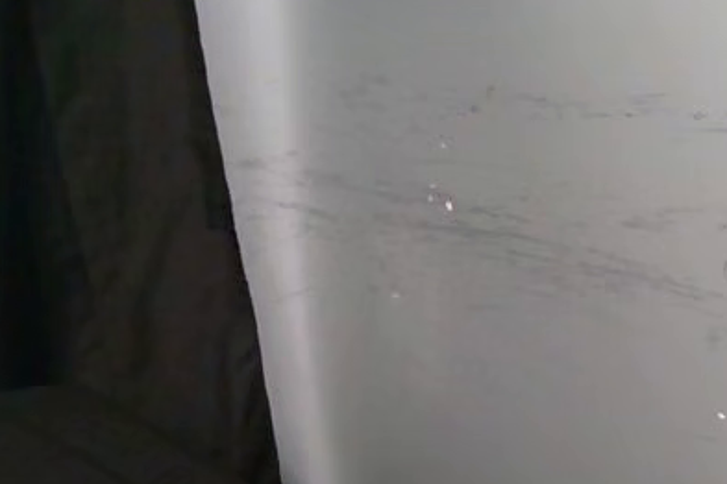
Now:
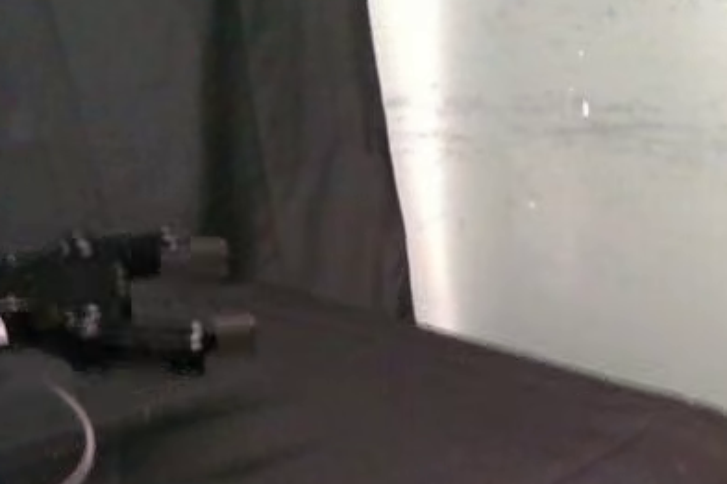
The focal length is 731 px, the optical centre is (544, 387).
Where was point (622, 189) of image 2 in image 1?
[486, 297]
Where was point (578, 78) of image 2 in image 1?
[440, 172]
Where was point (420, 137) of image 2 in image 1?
[278, 206]
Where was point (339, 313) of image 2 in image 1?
[147, 448]
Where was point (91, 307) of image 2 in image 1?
out of view
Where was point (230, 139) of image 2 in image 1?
[32, 222]
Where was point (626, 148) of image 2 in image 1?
[490, 255]
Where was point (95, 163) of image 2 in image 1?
out of view
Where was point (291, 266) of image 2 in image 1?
[117, 357]
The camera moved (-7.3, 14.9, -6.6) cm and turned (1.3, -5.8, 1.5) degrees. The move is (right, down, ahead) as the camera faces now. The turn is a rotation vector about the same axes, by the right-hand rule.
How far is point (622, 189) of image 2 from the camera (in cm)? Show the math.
Same point in image 1: (486, 297)
Lens distortion: small
With the camera's turn undone = (486, 297) rotated by (-1.3, 5.8, -1.5) degrees = (558, 315)
Disparity in y = 315 - 189 = 126 px
Pixels from centre = 315 - 387 = -72 px
Depth = (focal length * move down - pixels from centre * move ahead) / disparity = (731 * 14.9 - (-72) * (-6.6)) / 126 = (10891.9 - 475.2) / 126 = 10416.7 / 126 = 82.7 cm
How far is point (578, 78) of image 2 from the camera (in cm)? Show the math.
Same point in image 1: (440, 172)
Lens distortion: small
With the camera's turn undone = (440, 172) rotated by (-1.3, 5.8, -1.5) degrees = (510, 194)
Disparity in y = 194 - 78 = 116 px
Pixels from centre = 194 - 387 = -193 px
Depth = (focal length * move down - pixels from centre * move ahead) / disparity = (731 * 14.9 - (-193) * (-6.6)) / 116 = (10891.9 - 1273.8) / 116 = 9618.1 / 116 = 82.9 cm
